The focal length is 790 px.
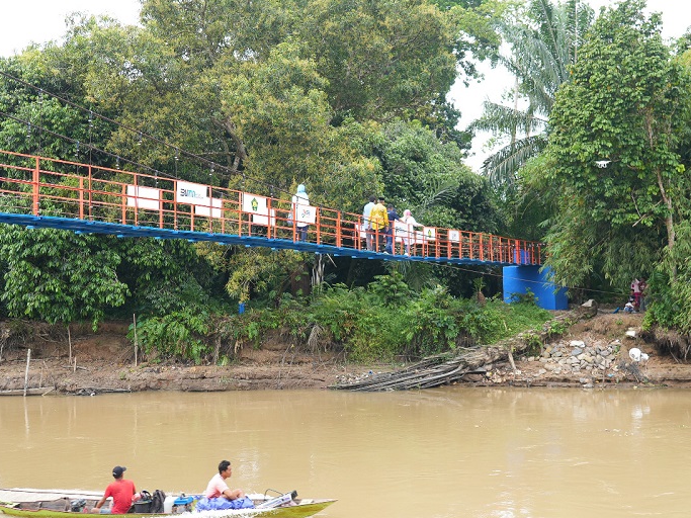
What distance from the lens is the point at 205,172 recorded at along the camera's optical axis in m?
21.3

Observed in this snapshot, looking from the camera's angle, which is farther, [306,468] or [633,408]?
[633,408]

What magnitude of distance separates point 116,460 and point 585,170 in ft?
39.9

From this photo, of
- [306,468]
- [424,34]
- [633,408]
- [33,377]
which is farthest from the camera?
[424,34]

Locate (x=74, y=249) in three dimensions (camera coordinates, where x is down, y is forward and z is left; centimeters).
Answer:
(-23, 1893, 648)

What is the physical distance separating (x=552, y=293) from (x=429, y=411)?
8762mm

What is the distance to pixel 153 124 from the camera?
19355 mm

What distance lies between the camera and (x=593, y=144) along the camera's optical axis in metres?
17.9

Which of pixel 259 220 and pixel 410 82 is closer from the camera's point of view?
pixel 259 220

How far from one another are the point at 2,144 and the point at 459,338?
481 inches

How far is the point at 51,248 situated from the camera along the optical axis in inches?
728

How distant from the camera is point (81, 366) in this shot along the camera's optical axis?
19.6 metres

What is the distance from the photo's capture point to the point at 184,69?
19.4m

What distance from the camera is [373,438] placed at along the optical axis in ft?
43.9

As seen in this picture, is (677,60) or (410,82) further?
(410,82)

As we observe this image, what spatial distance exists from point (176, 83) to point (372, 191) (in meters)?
5.89

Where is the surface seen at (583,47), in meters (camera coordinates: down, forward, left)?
(-5.10, 18.78, -5.72)

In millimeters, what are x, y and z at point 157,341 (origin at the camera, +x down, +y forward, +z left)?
(2047, 19716, 4679)

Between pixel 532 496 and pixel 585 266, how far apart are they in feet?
36.1

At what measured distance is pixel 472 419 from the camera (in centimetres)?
1489

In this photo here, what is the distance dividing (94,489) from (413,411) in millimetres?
7284

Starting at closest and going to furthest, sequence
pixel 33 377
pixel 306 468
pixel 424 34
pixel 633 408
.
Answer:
pixel 306 468, pixel 633 408, pixel 33 377, pixel 424 34

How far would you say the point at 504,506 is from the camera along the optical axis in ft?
30.3
